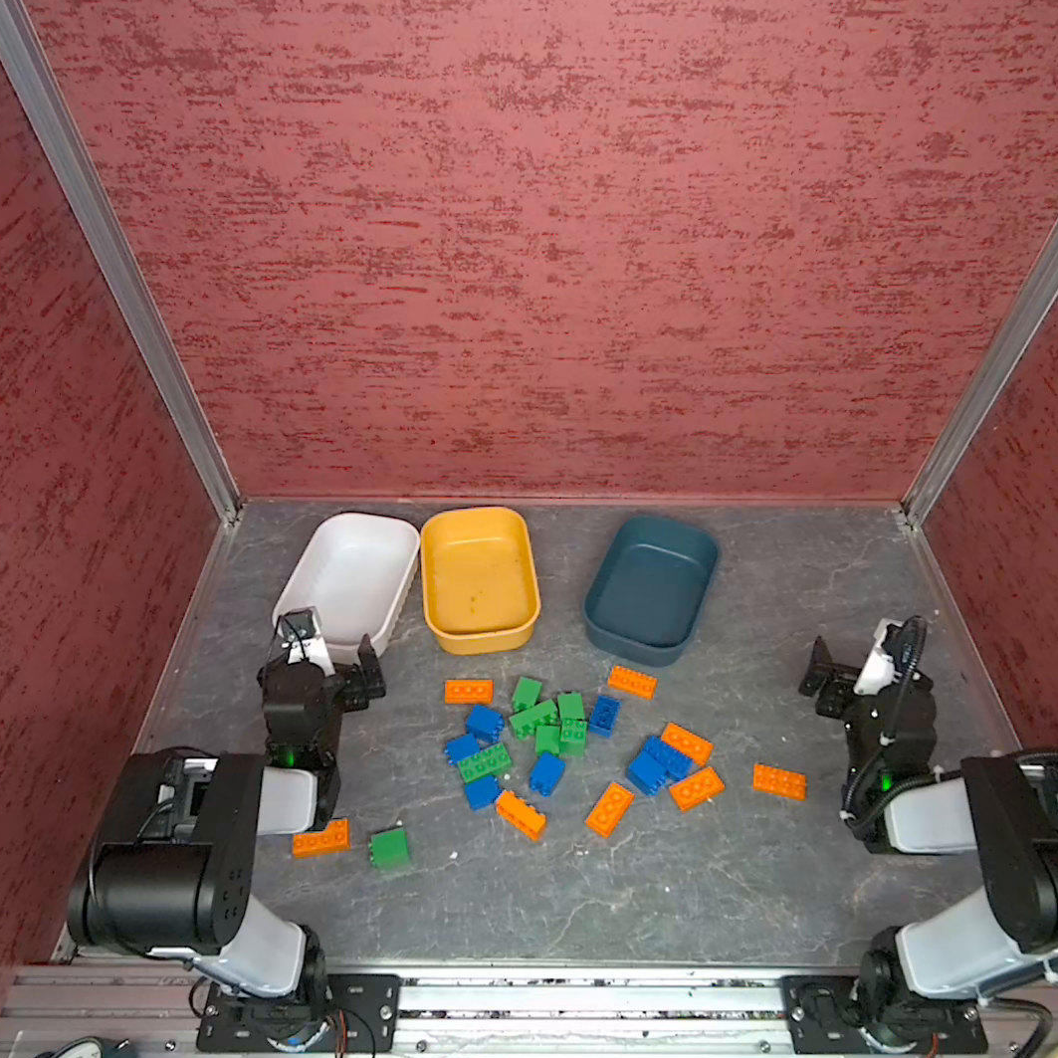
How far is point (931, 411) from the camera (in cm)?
113.8
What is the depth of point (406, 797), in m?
0.911
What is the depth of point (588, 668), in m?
1.035
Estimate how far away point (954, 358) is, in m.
1.058
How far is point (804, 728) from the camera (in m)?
0.978
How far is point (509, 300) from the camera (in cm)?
97.8
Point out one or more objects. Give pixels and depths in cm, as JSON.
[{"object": "blue lego", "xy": [483, 722], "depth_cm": 95.9}, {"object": "blue lego", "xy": [461, 747], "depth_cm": 94.0}, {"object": "blue lego", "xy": [479, 795], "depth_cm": 90.9}, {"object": "blue lego", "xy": [607, 710], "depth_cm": 97.2}, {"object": "orange lego", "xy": [518, 812], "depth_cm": 87.2}, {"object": "white rectangular container", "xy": [354, 570], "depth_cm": 114.9}]
